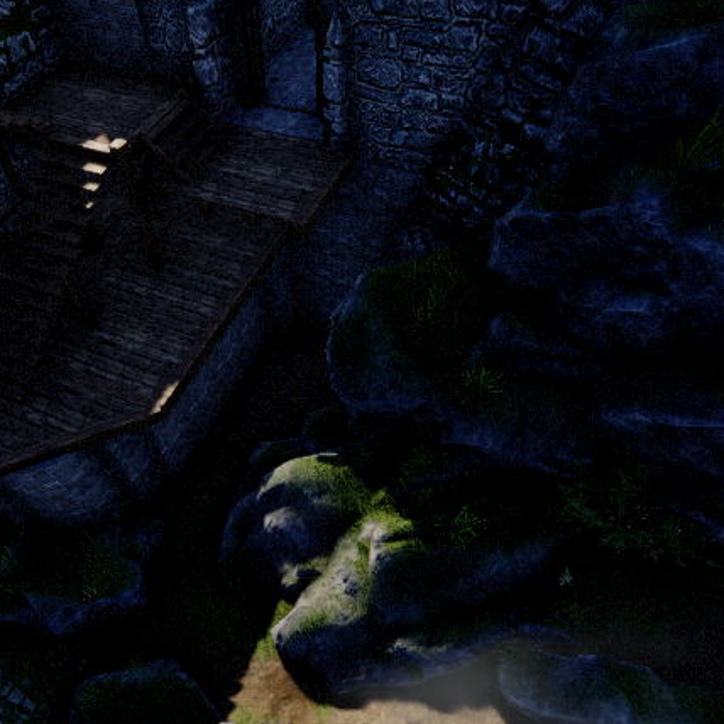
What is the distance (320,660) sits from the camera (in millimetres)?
10895

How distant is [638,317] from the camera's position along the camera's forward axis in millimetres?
8892

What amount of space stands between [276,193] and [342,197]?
103 inches

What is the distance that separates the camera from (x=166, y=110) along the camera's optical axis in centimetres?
1232

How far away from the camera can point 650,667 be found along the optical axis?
9972 mm

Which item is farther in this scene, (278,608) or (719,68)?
(278,608)

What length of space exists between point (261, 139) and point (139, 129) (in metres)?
2.86

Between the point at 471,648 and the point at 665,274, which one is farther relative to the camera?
the point at 471,648

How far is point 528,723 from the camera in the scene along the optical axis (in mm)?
10224

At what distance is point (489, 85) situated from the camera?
1130 cm

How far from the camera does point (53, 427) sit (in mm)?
10634

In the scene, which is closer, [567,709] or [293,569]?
[567,709]

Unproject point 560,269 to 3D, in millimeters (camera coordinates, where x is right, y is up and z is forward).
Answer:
(3243, 1496, 9711)

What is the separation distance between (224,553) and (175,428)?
341 centimetres

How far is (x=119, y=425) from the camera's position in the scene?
10.7 metres

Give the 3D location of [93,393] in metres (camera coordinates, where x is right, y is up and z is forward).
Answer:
(-5.91, -0.68, 11.23)

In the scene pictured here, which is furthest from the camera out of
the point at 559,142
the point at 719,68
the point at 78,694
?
the point at 78,694

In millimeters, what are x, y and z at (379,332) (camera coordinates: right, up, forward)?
(289, 570, 11249)

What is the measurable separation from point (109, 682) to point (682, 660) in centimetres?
1096

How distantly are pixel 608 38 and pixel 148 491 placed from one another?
13.0 meters

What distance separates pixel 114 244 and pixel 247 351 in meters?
4.81

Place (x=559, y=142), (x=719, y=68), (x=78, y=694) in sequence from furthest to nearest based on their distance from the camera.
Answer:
(x=78, y=694) → (x=559, y=142) → (x=719, y=68)

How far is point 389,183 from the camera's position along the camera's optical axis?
13.5m
